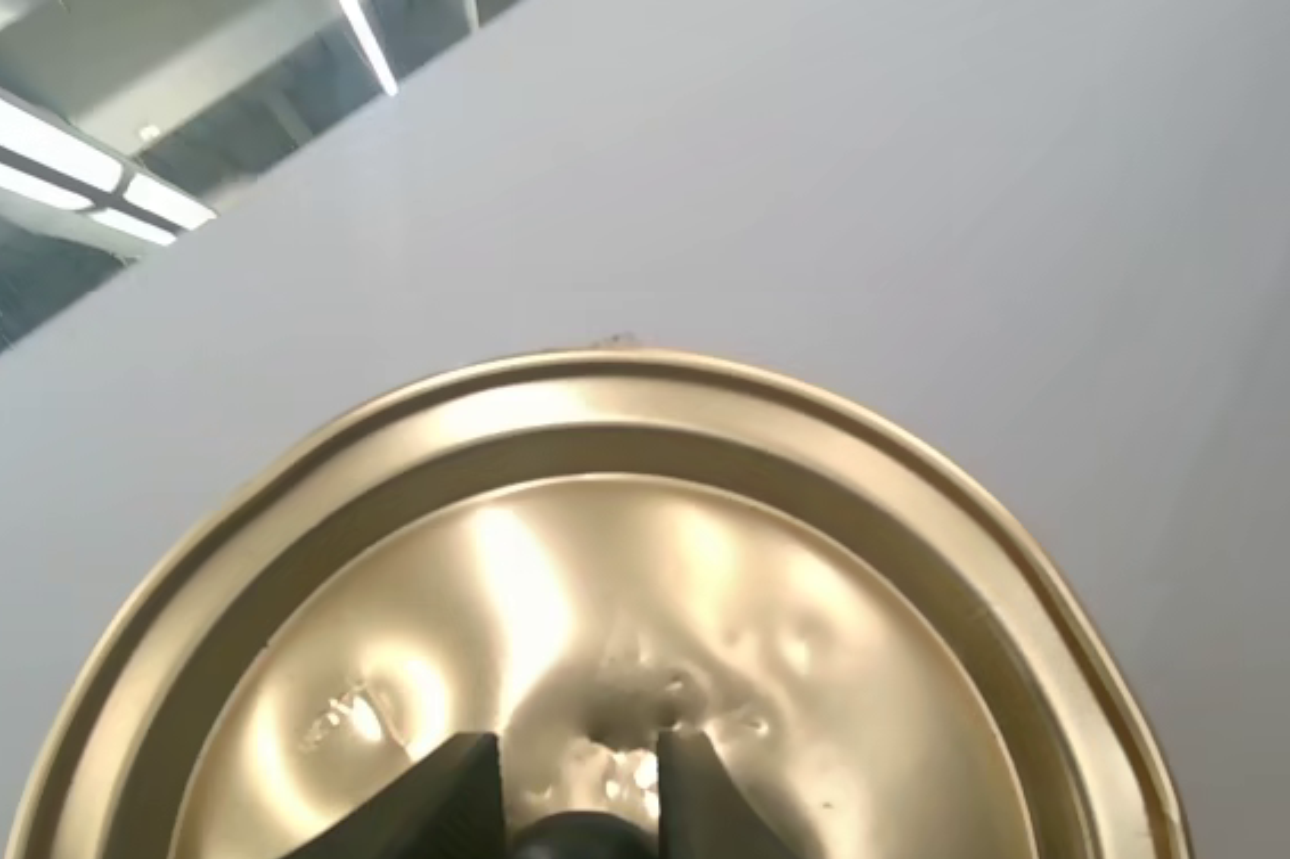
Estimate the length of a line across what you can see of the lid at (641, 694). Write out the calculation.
Actual size: about 16.4 cm
Edge pixels: (105, 636), (1156, 750)
Size in pixels = sqrt((1156 - 105)^2 + (750 - 636)^2) = 1057 px
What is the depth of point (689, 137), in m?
0.44
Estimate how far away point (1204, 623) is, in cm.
56.6
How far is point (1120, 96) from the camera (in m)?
0.48
